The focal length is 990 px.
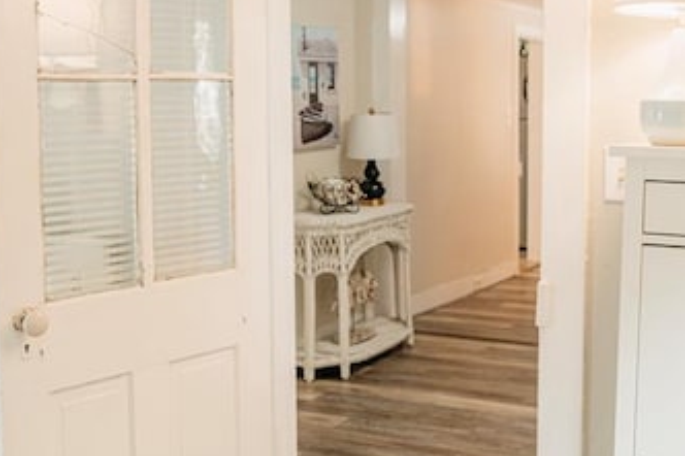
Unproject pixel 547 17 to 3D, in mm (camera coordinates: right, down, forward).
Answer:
(487, -500, 2308)

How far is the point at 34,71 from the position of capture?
7.34 feet

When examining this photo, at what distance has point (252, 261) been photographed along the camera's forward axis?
8.91 feet

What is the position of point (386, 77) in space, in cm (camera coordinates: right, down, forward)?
(27, -90, 591)

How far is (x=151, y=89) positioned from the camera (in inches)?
96.6

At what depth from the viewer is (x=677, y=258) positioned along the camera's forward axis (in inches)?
75.0

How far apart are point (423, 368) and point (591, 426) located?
2.89 meters

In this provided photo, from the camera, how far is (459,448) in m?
4.05

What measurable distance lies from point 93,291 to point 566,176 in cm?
115

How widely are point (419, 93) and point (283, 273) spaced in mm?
3686

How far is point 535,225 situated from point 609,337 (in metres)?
6.32

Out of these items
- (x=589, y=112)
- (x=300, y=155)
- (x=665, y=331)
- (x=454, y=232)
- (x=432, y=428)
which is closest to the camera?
(x=665, y=331)

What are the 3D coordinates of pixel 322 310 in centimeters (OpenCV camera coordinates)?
(-10, 46, 556)

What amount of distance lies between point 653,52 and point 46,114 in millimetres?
1389

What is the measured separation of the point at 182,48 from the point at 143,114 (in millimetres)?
214

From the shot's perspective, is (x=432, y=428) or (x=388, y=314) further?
(x=388, y=314)

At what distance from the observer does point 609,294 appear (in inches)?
92.6

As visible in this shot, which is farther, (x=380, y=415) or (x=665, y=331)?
(x=380, y=415)

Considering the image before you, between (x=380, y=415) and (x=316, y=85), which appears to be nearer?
(x=380, y=415)

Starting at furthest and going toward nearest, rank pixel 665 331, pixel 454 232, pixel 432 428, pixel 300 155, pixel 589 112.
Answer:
pixel 454 232 > pixel 300 155 > pixel 432 428 > pixel 589 112 > pixel 665 331

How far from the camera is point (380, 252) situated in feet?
19.1

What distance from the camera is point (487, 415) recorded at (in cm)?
444

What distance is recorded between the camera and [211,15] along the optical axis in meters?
2.57
